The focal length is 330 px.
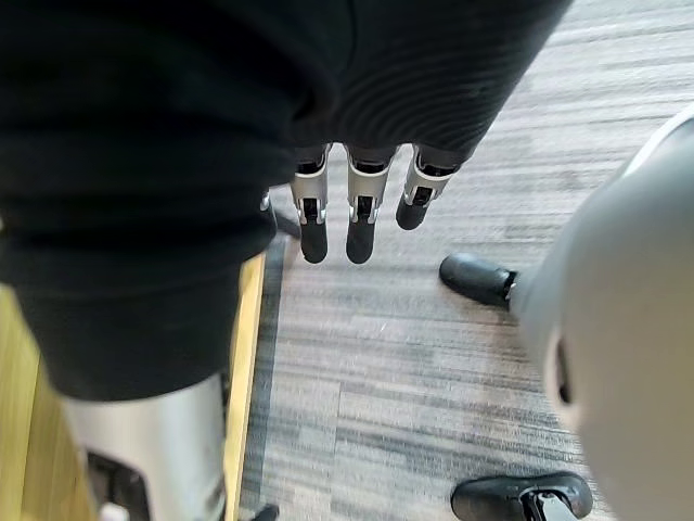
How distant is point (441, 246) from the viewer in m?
0.56

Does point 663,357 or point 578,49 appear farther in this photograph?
point 578,49

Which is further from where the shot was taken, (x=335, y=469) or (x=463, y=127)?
(x=335, y=469)

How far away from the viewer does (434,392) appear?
535 millimetres

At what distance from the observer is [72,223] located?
42 millimetres

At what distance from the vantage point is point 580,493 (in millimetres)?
443

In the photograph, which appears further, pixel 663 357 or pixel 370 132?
pixel 663 357

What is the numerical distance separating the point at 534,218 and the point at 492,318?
168 millimetres

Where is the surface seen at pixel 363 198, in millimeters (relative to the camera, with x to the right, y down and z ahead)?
(12, -33, 144)

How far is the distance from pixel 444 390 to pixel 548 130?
0.44m

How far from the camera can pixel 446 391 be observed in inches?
20.81

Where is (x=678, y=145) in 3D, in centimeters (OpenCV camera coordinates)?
(14.7, -5.5, 13.9)

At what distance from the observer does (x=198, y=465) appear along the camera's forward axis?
2.39 inches

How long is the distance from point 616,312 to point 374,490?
525 mm

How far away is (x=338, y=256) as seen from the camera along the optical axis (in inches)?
24.58

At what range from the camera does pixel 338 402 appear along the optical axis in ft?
1.93

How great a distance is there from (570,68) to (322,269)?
52.4 cm

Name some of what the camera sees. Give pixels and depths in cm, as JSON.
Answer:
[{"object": "striped floor", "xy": [434, 357], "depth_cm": 54.1}]
